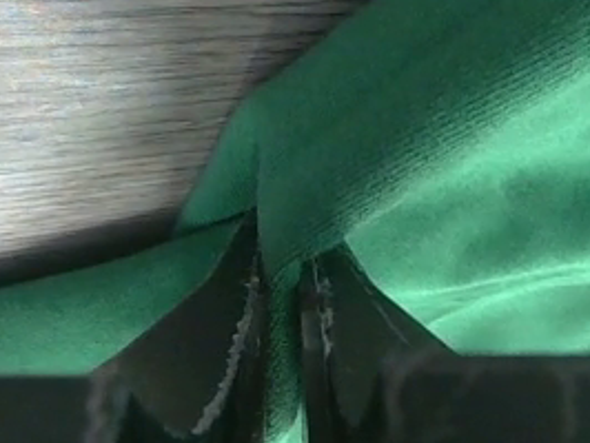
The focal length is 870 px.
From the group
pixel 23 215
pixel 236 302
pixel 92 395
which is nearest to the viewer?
pixel 92 395

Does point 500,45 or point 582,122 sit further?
point 582,122

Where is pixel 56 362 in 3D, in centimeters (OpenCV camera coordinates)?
(-4.3, 2.5, 16.0)

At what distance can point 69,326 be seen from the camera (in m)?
0.159

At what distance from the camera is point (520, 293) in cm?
22.0

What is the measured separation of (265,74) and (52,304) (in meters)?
0.064

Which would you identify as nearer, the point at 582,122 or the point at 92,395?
the point at 92,395

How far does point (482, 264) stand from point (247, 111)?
7.0 cm

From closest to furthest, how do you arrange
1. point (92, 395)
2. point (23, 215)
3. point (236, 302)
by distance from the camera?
1. point (92, 395)
2. point (236, 302)
3. point (23, 215)

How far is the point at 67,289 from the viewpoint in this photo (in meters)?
0.160

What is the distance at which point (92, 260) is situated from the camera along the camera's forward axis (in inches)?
6.69

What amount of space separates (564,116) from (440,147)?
0.036 meters

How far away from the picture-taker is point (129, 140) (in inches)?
5.18

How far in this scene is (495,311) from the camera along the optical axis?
22.8 centimetres

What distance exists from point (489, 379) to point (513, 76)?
3.15 inches

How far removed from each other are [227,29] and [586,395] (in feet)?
0.282

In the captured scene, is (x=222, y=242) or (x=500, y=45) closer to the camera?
(x=500, y=45)

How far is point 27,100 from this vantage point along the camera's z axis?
0.115 m

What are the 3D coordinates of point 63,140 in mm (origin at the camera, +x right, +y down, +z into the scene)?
(-34, -12, 127)

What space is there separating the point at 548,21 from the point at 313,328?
47mm

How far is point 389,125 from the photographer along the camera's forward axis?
0.116 meters

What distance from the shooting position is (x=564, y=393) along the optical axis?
1.36 inches

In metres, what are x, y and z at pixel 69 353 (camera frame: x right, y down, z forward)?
(-0.040, 0.023, 0.159)
